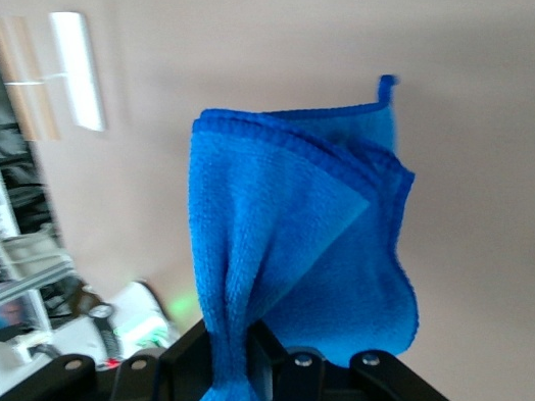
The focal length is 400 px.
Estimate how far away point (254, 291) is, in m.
0.135
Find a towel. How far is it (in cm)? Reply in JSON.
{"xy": [297, 246], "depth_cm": 13.4}
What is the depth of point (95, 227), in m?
1.093
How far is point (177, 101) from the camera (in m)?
0.617
